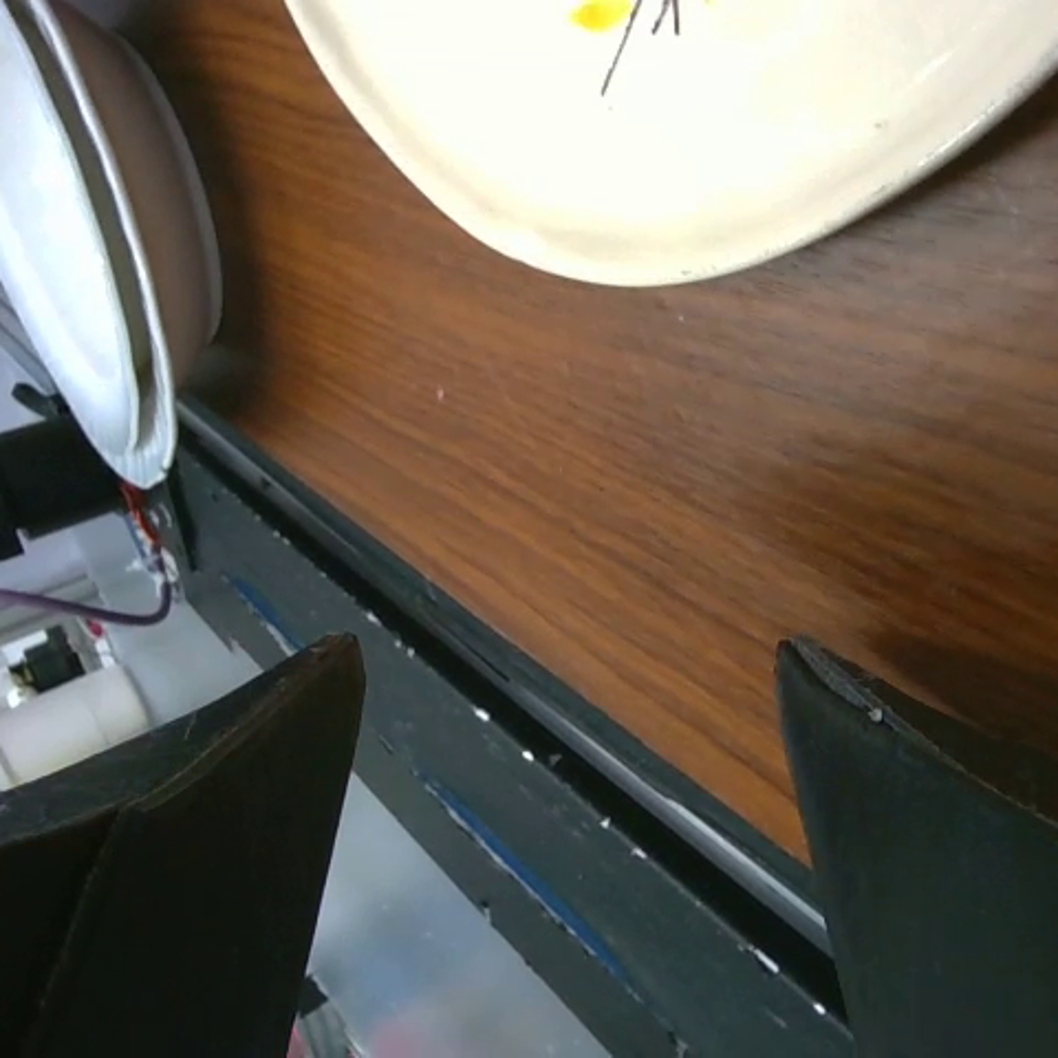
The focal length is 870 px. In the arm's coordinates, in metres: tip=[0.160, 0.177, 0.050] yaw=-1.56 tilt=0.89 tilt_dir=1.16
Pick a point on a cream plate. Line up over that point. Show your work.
Cream plate: at (732, 109)
Where the gripper would land: (720, 561)
Error right in the image ≈ 0.003 m
Error up in the image ≈ 0.082 m
Image right, in the arm's axes = (cos(yaw), sin(yaw)) = (cos(-1.56), sin(-1.56)) = (0.011, -1.000)
Image up, in the arm's axes = (-sin(yaw), cos(yaw)) = (1.000, 0.011)
Move = error right × image right + error up × image up = 0.003 × (0.011, -1.000) + 0.082 × (1.000, 0.011) = (0.082, -0.002) m
Goal = tip + move = (0.160, 0.177) + (0.082, -0.002) = (0.242, 0.175) m
Length of the move = √(0.082² + (-0.002)²) = 0.082 m
Lined up already (within 0.02 m)? 0.082 ≥ 0.02, so no
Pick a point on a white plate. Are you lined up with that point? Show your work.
White plate: at (49, 199)
Where the gripper would land: (720, 561)
Error right in the image ≈ -0.307 m
Error up in the image ≈ 0.033 m
Image right, in the arm's axes = (cos(yaw), sin(yaw)) = (cos(-1.56), sin(-1.56)) = (0.011, -1.000)
Image up, in the arm's axes = (-sin(yaw), cos(yaw)) = (1.000, 0.011)
Move = error right × image right + error up × image up = -0.307 × (0.011, -1.000) + 0.033 × (1.000, 0.011) = (0.030, 0.307) m
Goal = tip + move = (0.160, 0.177) + (0.030, 0.307) = (0.190, 0.484) m
Length of the move = √(0.030² + 0.307²) = 0.308 m
Lined up (within 0.02 m)? 0.308 ≥ 0.02, so no
